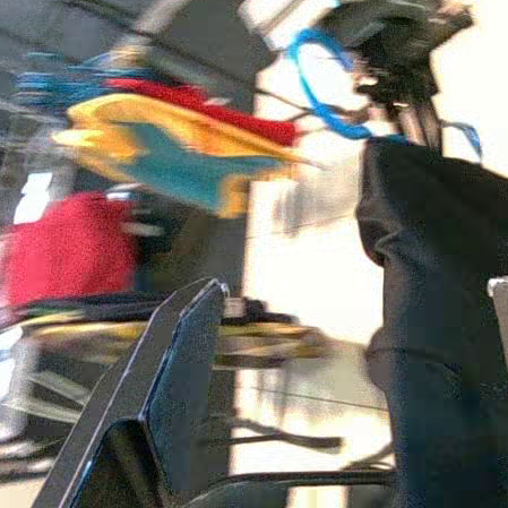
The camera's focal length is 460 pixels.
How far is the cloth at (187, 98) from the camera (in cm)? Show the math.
Actual size ~ 40.6 cm
Edges: (124, 78), (296, 135)
Size in the image = sqrt((296 - 124)**2 + (135 - 78)**2) = 181 px
Depth = focal length * actual size / size in the image = 460 * 40.6 / 181 = 103.2 cm
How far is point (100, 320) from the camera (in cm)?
85.5
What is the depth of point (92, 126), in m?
0.971
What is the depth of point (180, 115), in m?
0.976
